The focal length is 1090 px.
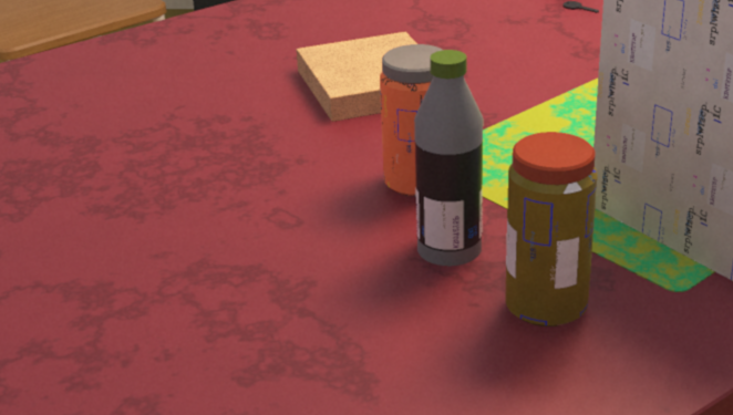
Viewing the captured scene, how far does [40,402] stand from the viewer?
0.83m

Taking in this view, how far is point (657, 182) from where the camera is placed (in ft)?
3.13

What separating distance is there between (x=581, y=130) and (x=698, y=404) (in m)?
0.45

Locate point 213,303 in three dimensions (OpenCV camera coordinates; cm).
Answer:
(-13.0, 8.2, 93.0)

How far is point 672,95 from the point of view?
2.973 ft

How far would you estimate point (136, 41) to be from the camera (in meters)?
1.46

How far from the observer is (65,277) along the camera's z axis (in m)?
0.97

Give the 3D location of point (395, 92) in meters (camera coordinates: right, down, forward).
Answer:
(0.027, -0.107, 1.011)

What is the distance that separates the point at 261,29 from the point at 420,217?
1.984ft

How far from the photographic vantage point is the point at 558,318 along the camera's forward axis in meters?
0.87

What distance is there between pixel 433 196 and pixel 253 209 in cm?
21.3

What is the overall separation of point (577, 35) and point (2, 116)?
71.8 centimetres

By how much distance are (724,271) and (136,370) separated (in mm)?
495

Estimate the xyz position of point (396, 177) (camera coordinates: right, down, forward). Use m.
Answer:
(0.030, -0.029, 1.058)

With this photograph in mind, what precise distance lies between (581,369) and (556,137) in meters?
0.18

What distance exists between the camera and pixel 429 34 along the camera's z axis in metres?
1.43

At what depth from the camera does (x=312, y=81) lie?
127.7 centimetres

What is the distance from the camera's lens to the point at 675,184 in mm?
937
